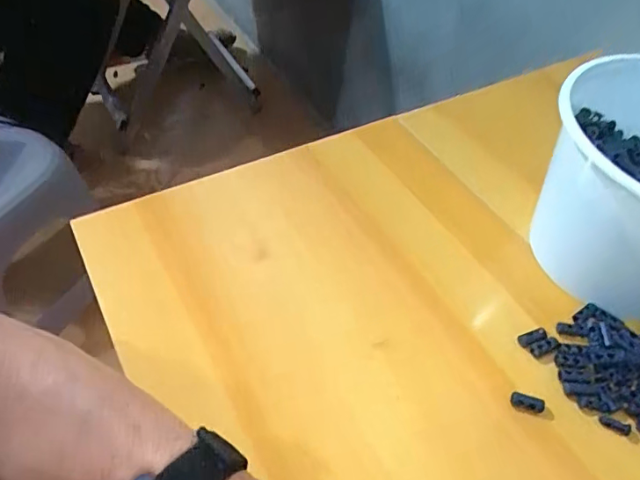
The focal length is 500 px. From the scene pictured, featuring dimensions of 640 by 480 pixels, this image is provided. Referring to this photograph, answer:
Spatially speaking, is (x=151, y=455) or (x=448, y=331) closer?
(x=151, y=455)

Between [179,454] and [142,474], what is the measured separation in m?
0.02

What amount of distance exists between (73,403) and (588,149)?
0.31 m

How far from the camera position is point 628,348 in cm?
31.3

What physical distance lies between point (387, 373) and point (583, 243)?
0.543 feet

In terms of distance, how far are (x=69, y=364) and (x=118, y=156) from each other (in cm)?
110.9

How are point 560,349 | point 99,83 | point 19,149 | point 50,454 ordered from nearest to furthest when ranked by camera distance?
1. point 50,454
2. point 560,349
3. point 19,149
4. point 99,83

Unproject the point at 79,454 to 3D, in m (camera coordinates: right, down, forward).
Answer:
(-0.099, 0.088, 0.206)

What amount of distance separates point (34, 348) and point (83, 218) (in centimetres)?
16.2

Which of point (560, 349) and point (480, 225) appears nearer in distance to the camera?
point (560, 349)

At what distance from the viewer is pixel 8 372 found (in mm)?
213

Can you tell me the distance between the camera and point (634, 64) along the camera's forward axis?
32.1 cm

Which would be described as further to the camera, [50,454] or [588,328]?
[588,328]

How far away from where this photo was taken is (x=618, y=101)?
34.2 cm

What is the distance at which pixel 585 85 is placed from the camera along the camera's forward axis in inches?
12.88

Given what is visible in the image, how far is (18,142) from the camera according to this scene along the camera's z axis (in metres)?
0.70

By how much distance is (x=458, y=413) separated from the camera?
29.2cm

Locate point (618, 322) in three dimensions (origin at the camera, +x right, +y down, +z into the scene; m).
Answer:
(0.194, 0.053, 0.326)

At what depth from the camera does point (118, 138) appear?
1.22m

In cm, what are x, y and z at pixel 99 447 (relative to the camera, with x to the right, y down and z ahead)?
(-9.1, 8.6, 20.7)

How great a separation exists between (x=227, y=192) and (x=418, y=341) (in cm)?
18.2

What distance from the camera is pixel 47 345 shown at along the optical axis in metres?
0.23

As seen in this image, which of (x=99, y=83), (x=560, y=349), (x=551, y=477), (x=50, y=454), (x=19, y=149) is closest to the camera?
(x=50, y=454)
